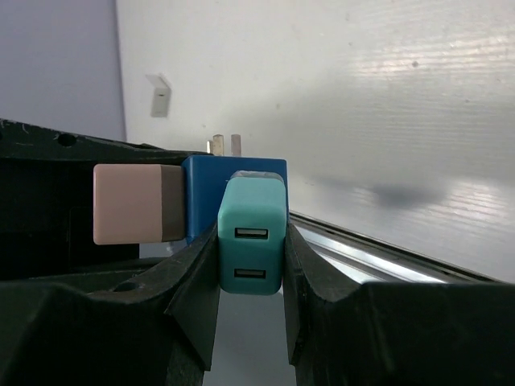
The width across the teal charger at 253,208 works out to 25 millimeters.
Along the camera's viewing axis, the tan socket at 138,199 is 162 millimeters out.
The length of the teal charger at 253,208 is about 55 millimeters.
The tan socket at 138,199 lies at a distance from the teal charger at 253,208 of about 74 millimeters.
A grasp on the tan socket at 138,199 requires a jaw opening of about 45 millimeters.
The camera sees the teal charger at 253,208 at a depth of 119 millimeters.
